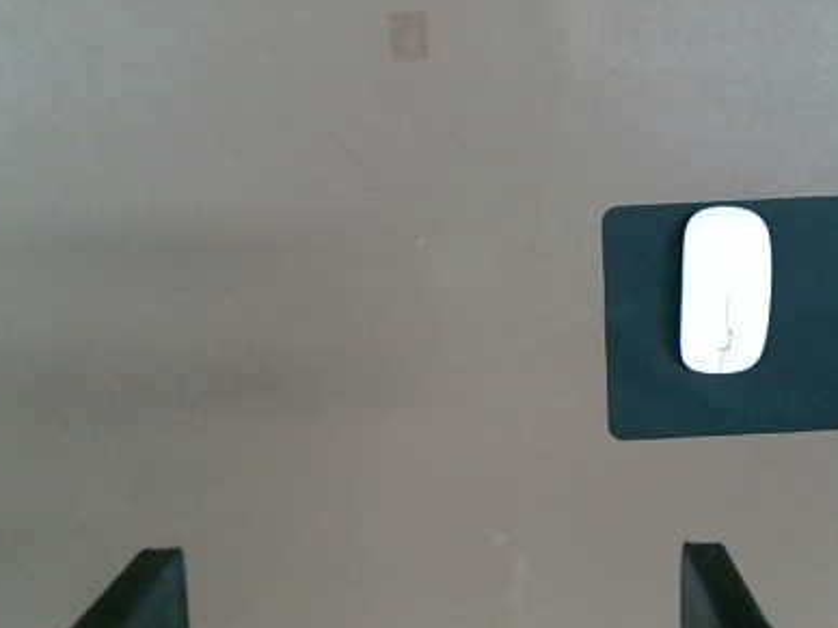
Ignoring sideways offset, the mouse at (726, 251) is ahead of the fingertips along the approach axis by 393 mm.
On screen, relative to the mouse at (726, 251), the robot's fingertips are lower.
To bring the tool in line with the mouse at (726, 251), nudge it right.
